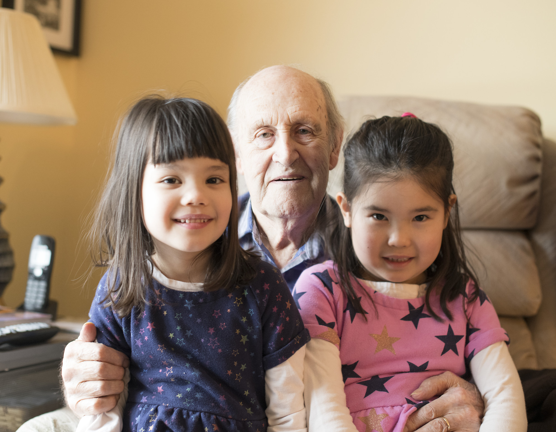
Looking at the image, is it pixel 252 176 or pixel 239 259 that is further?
pixel 252 176

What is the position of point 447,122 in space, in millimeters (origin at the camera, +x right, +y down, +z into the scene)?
(525, -289, 1464)

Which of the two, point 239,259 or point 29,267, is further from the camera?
point 29,267

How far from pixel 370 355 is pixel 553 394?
0.42 m

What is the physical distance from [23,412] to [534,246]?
1446 millimetres

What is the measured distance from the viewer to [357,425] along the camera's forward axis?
890mm

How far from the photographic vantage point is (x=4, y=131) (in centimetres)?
214

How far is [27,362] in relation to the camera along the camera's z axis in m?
1.19

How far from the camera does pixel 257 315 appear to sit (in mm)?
811

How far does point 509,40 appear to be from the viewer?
1.67 meters

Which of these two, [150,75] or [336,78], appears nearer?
[336,78]

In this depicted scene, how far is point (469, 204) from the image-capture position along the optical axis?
1421 millimetres

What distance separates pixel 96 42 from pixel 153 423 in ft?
7.09

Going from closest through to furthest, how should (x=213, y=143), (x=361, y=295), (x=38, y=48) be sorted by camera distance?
1. (x=213, y=143)
2. (x=361, y=295)
3. (x=38, y=48)

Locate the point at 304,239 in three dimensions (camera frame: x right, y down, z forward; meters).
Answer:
(0.07, 0.06, 1.24)

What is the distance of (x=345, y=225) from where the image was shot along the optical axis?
1065 millimetres

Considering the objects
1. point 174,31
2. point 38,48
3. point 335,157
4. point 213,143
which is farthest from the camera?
point 174,31

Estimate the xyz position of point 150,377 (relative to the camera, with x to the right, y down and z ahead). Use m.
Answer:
(-0.21, 0.27, 0.79)

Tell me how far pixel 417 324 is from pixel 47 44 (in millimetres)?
1695

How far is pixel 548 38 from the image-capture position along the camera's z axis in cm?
163

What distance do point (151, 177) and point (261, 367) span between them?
14.7 inches

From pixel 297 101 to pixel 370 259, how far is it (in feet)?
1.33

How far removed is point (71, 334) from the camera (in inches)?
60.3
